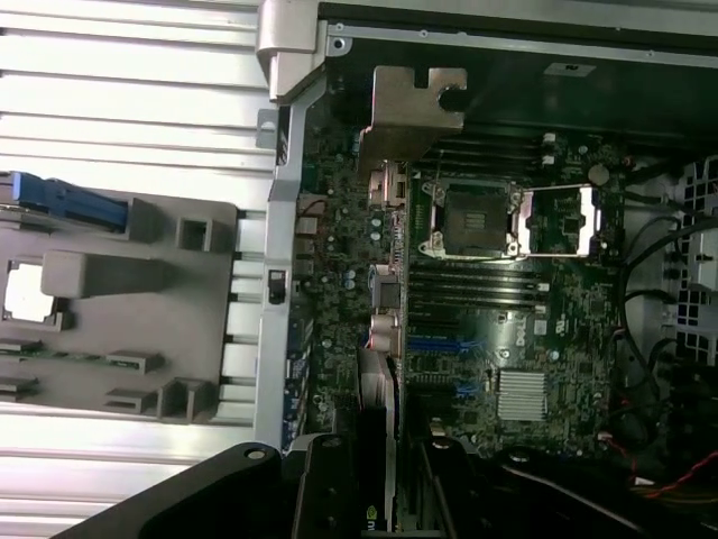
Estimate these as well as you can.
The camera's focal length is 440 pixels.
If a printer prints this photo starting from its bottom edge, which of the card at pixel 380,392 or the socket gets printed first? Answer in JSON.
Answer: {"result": "the card"}
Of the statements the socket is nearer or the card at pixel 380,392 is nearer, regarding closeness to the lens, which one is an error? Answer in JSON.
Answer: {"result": "the socket is nearer"}
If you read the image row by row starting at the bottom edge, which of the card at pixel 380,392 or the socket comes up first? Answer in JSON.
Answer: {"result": "the card"}
